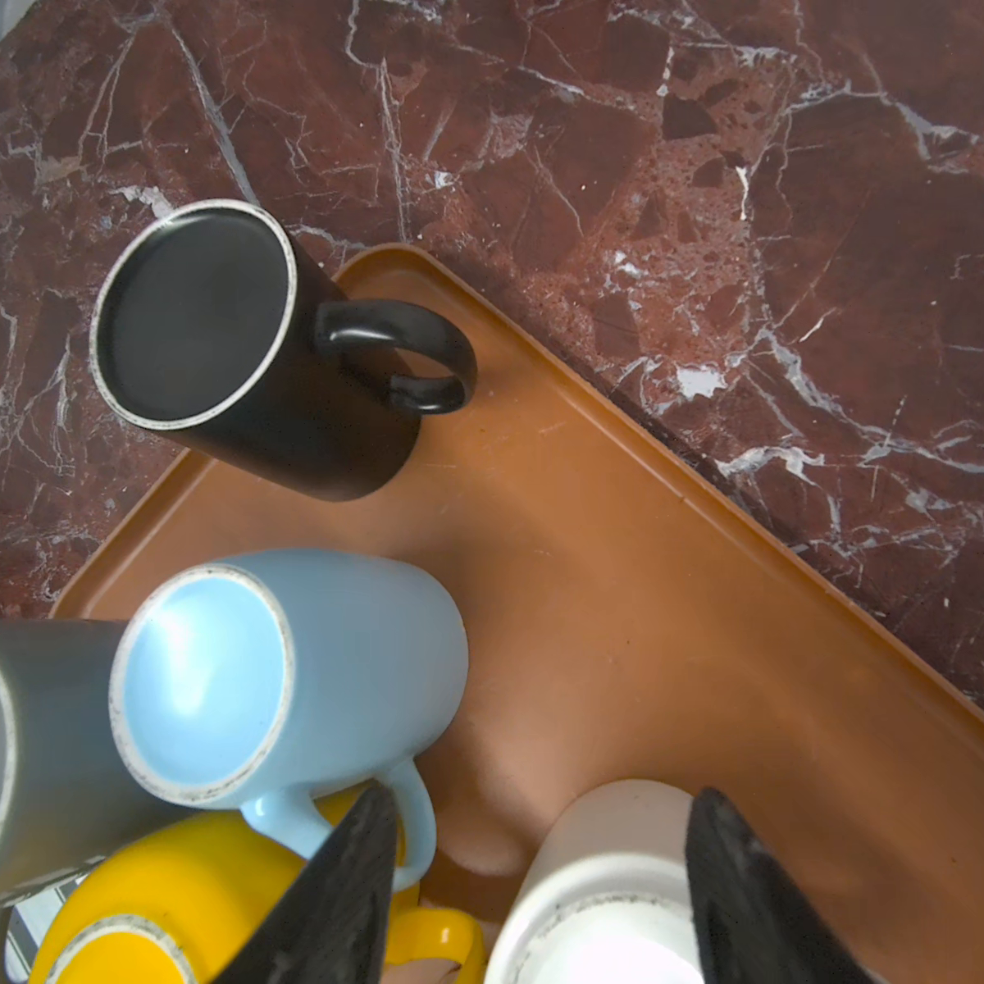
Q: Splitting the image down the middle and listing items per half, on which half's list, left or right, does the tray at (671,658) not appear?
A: left
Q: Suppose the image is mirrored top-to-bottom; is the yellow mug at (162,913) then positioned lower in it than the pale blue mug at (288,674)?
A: no
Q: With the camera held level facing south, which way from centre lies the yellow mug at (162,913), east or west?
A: east
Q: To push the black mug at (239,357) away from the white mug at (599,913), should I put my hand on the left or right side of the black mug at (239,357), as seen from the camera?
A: right
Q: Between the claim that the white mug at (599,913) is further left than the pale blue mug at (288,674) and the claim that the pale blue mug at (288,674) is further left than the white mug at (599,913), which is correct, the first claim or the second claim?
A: the second claim
